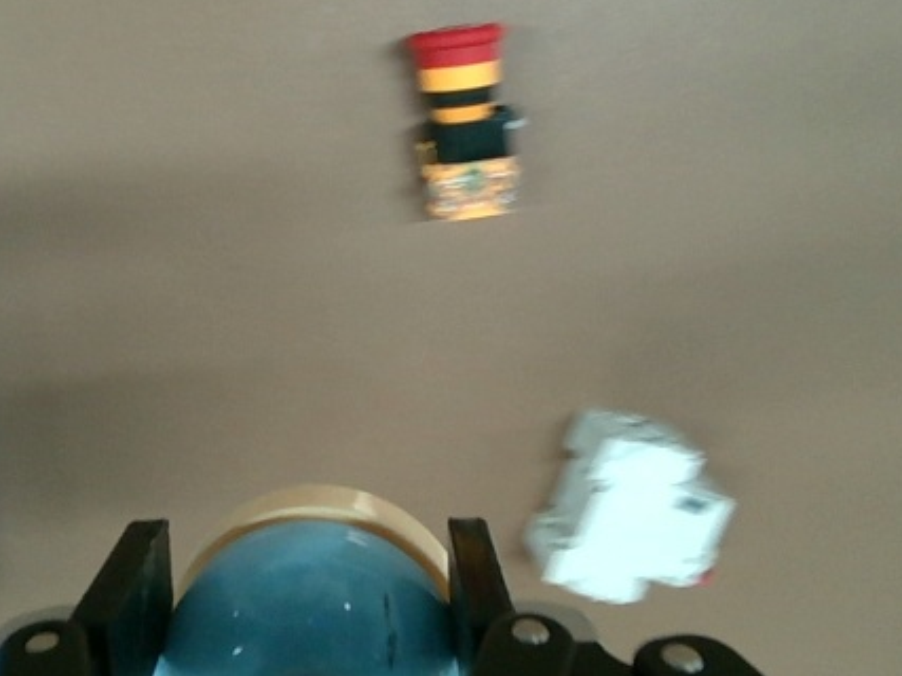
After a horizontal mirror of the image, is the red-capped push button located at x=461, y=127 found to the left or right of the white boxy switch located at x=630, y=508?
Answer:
Right
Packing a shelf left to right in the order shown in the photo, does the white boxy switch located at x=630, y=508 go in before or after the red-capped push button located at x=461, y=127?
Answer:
After
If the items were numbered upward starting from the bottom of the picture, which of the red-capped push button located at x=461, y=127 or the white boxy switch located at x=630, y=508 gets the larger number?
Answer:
The red-capped push button
